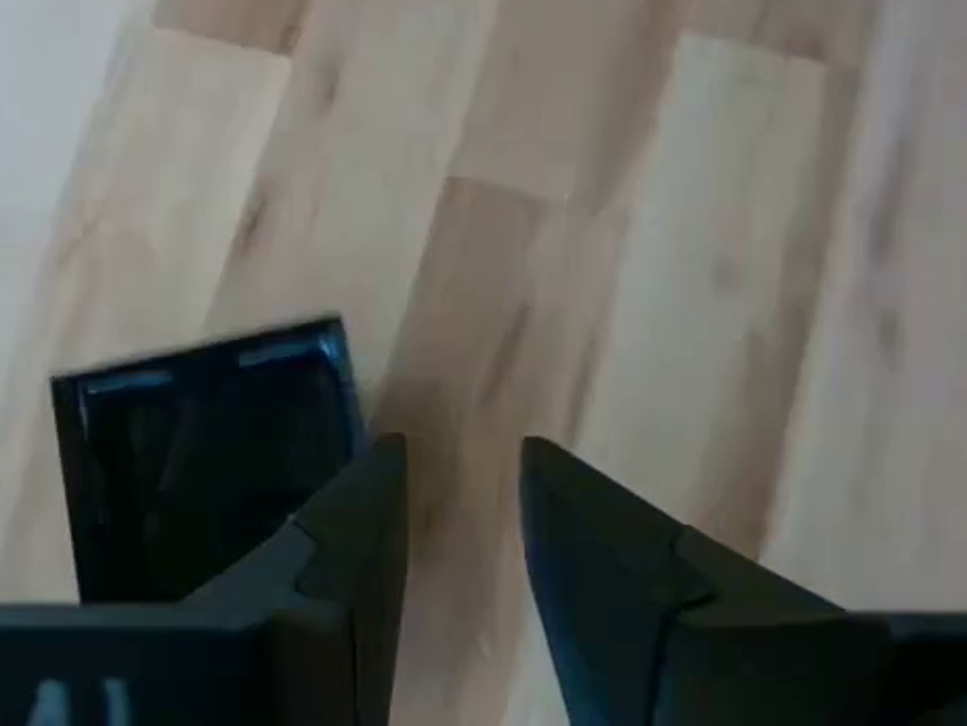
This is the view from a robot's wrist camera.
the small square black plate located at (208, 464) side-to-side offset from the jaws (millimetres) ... left 53
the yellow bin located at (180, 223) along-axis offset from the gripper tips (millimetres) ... Yellow bin not found.
